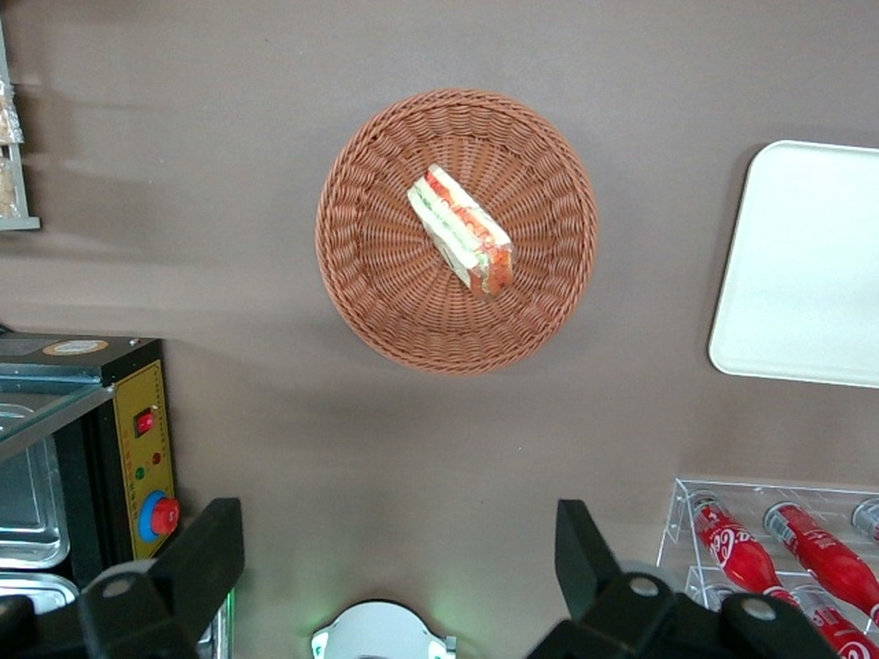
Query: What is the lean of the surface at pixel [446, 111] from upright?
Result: 36°
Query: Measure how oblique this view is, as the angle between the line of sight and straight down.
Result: 14°
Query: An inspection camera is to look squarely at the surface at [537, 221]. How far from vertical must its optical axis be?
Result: 4°
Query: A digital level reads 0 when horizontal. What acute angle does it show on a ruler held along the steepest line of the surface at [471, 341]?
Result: 48°
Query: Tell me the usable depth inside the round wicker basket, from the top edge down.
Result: 0.042 m
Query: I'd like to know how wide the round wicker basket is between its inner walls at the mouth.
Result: 0.277 m
